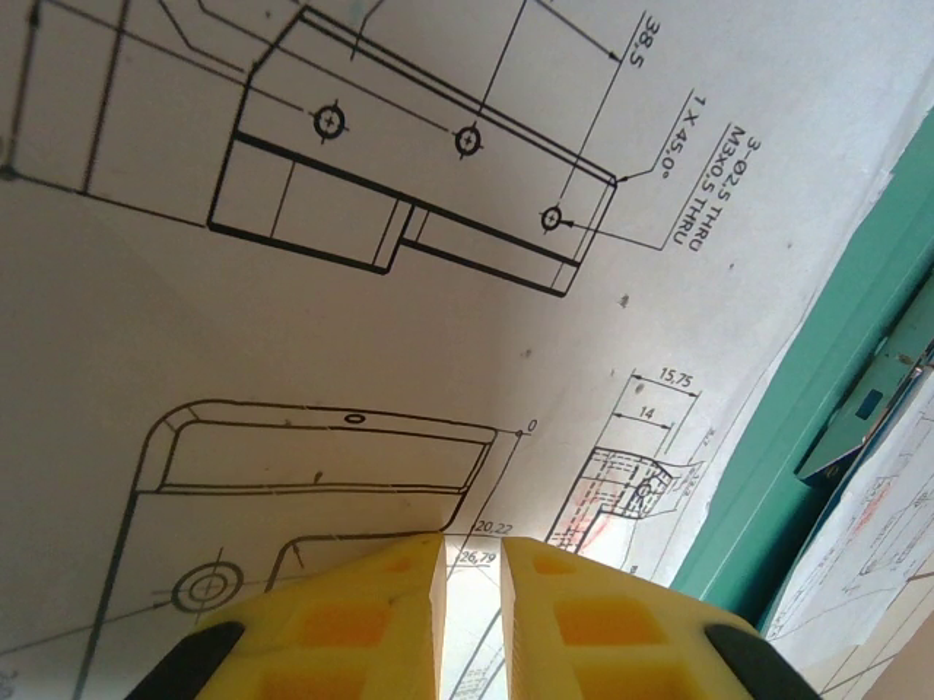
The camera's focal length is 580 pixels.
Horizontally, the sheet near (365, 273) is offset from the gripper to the left.
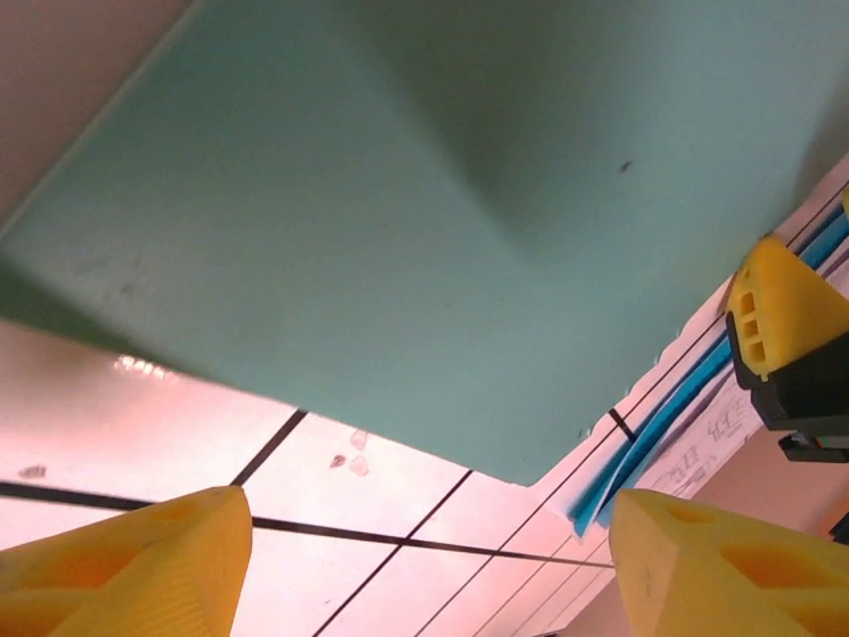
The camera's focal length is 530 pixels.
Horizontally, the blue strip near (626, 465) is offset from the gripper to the right.
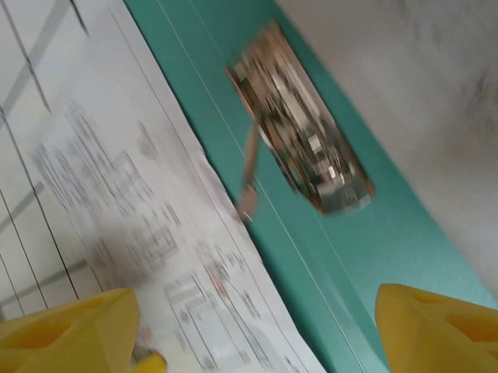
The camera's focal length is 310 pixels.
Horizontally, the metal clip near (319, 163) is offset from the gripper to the right.
